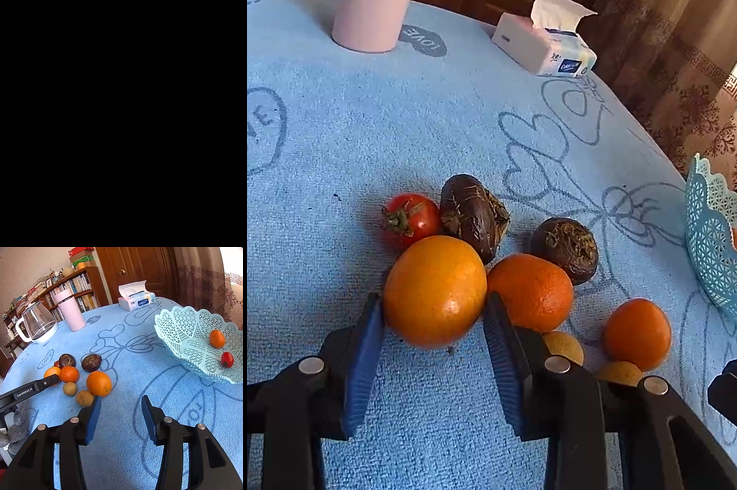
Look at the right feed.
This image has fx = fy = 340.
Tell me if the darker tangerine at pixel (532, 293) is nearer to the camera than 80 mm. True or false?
False.
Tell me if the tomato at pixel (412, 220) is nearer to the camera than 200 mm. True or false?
True.
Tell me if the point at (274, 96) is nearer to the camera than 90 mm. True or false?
False.
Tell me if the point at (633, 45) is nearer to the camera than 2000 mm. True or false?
True.
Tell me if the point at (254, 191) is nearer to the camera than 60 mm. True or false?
False.
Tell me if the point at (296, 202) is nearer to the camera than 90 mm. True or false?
False.
